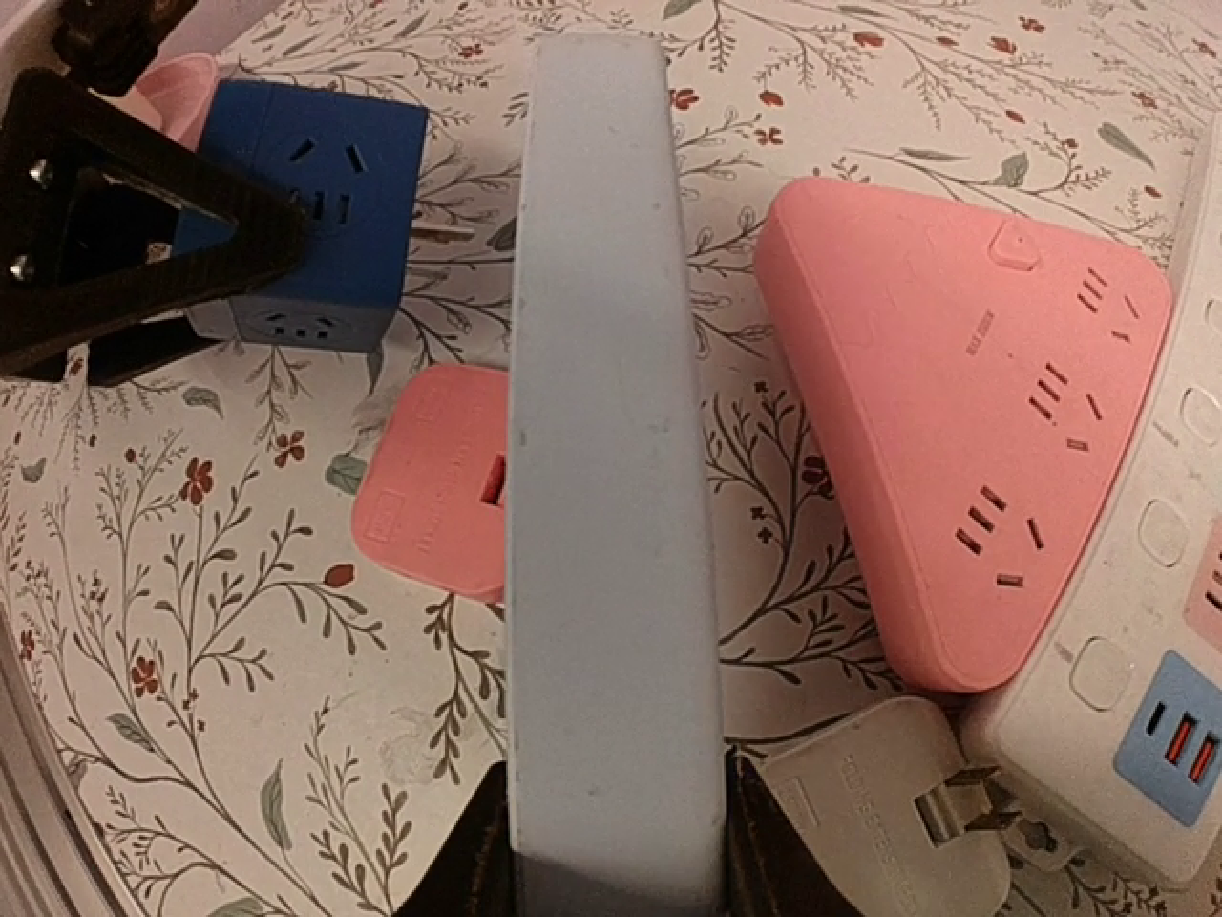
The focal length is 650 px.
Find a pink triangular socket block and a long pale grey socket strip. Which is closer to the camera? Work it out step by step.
Pink triangular socket block: pixel (969, 344), depth ≈ 14.2 cm
Long pale grey socket strip: pixel (617, 784), depth ≈ 7.0 cm
Compare the depths: 7.0 < 14.2
Answer: long pale grey socket strip
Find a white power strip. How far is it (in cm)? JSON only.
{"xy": [1100, 734], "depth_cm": 11.0}
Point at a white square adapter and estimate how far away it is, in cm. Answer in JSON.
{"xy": [881, 793], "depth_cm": 12.8}
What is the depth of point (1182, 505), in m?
0.12
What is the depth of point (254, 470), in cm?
21.0
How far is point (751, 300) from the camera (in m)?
0.20
